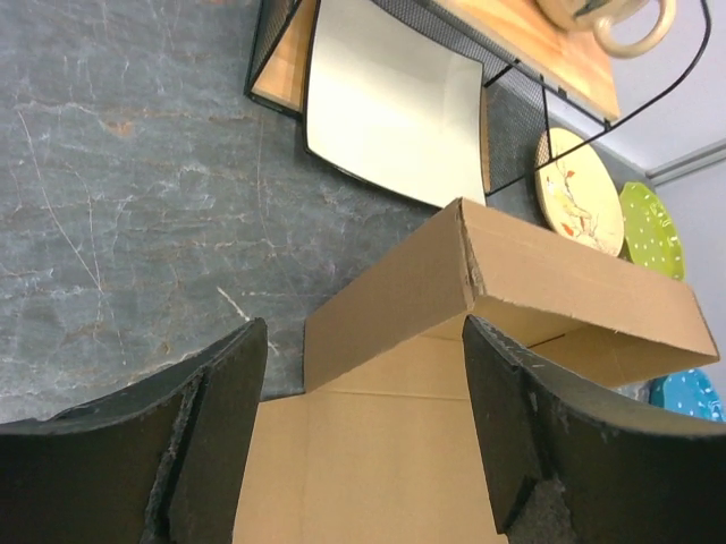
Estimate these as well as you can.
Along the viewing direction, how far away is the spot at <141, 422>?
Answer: 0.070 m
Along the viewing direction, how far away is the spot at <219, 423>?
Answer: 0.103 m
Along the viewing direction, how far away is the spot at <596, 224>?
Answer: 0.638 m
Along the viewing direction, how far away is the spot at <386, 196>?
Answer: 0.444 m
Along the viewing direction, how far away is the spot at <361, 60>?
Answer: 0.429 m
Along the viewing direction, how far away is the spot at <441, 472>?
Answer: 0.393 m
